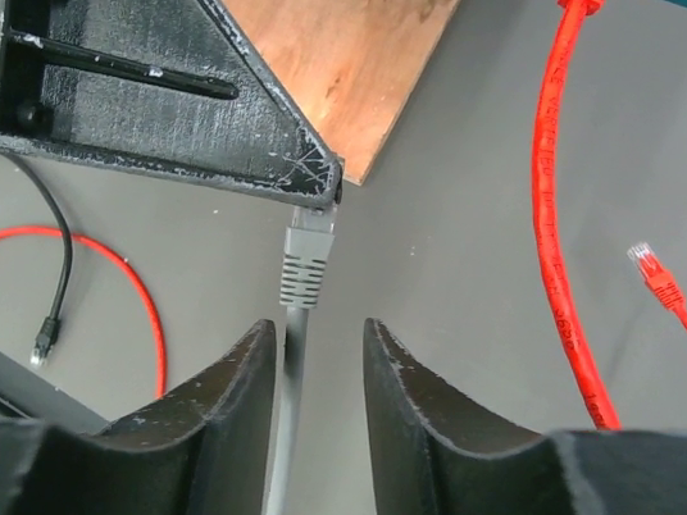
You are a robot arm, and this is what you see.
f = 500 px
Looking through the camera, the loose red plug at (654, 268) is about 31 cm away.
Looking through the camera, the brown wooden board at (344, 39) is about 44 cm away.
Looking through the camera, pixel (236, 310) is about 41 cm away.
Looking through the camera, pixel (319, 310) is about 41 cm away.
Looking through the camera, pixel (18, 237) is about 44 cm away.
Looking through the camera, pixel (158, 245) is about 43 cm away.
